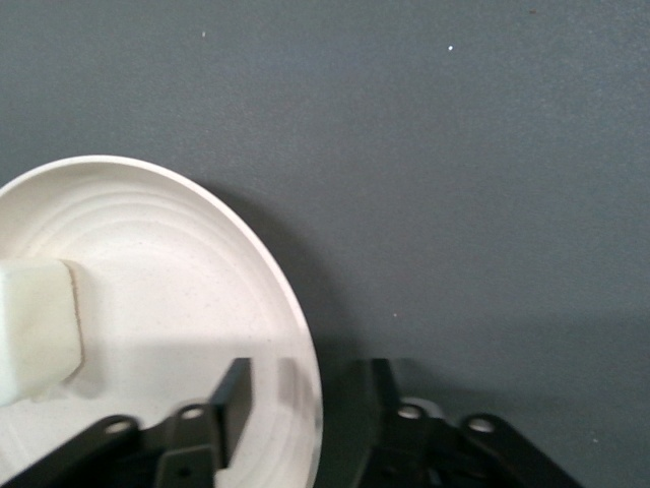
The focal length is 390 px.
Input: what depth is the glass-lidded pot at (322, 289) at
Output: Glass-lidded pot not visible
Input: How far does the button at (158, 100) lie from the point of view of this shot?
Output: No button in this image
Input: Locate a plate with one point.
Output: (173, 264)
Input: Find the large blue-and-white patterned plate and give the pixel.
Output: Large blue-and-white patterned plate not visible
